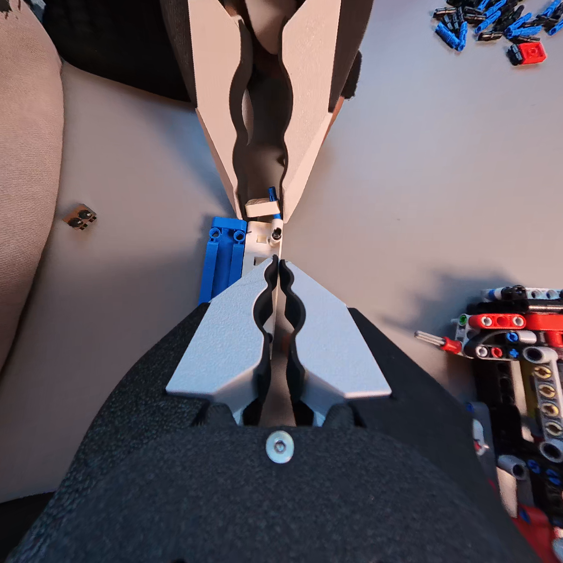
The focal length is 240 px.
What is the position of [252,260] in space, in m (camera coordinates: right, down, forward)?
(-0.019, -0.014, 0.156)

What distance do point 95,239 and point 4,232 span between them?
1.67 inches

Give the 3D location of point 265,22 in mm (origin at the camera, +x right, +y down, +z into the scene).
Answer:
(-8, -134, 123)

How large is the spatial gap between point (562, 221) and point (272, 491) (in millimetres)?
241

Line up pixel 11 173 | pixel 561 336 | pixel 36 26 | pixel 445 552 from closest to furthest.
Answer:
1. pixel 445 552
2. pixel 561 336
3. pixel 11 173
4. pixel 36 26

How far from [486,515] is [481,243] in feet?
0.55

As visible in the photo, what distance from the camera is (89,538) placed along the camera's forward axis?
0.126 feet

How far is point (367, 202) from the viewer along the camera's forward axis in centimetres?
16.9

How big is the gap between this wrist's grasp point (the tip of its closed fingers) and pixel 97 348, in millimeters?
133

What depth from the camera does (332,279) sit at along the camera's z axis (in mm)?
159

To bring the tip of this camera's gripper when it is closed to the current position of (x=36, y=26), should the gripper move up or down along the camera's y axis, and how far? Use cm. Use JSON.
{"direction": "up", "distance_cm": 16.6}

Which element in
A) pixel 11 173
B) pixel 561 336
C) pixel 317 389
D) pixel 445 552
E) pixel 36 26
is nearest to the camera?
pixel 445 552

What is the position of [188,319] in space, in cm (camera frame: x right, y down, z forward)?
(-3.5, 1.4, 8.8)

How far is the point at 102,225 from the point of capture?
0.17 metres

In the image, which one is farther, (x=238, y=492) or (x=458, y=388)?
(x=458, y=388)

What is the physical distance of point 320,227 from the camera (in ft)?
0.55

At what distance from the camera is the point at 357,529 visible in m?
0.04

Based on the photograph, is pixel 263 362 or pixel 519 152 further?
pixel 519 152

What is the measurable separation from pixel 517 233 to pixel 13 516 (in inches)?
13.54

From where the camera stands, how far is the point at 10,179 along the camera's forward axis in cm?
14.5

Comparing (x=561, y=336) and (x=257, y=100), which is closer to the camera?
(x=561, y=336)

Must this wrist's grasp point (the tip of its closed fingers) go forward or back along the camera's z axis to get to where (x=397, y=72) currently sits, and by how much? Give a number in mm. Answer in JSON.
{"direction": "forward", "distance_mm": 39}

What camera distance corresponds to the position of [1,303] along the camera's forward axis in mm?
139

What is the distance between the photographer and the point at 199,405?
0.06 m

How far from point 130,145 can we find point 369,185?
0.18m

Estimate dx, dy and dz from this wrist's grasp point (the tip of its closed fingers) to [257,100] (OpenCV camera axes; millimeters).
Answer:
(-19, -131, 37)

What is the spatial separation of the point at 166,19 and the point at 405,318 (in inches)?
7.93
